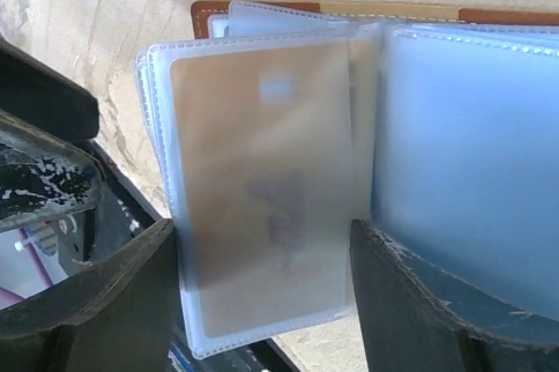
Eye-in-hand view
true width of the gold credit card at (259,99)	47 mm
